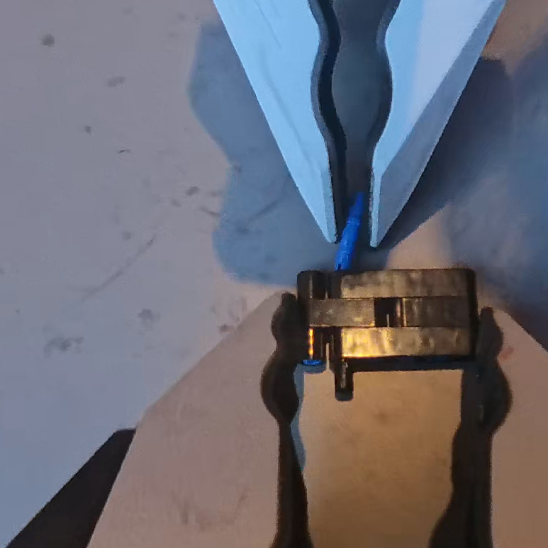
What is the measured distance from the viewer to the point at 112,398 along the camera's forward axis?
0.152 metres

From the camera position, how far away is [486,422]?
10.2 cm

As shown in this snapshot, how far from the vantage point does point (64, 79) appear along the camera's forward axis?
192 mm

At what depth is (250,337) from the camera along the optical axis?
119 millimetres

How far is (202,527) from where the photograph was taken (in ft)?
0.247

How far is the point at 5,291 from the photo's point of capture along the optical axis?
0.168 meters
